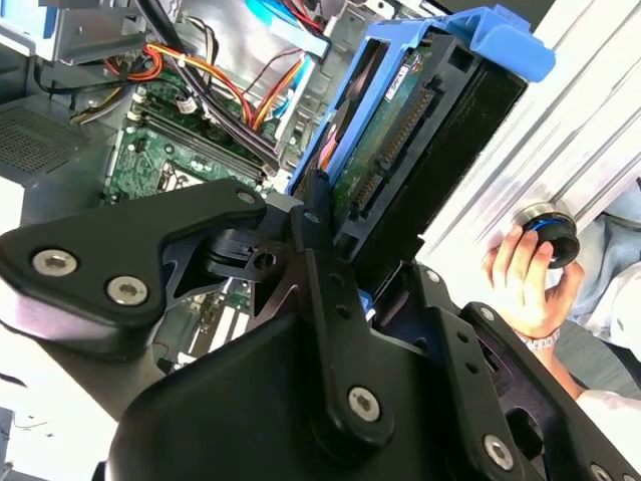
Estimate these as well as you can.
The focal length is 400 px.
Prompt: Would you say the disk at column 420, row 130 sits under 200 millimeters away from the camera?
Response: Yes

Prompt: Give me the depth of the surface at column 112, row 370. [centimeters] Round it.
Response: 7 centimeters

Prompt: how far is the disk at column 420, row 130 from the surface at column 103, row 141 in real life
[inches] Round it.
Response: 16 inches

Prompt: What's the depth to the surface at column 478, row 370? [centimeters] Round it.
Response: 9 centimeters

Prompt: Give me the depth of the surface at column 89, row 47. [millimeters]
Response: 283 millimeters

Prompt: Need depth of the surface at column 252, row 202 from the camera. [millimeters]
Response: 112 millimeters

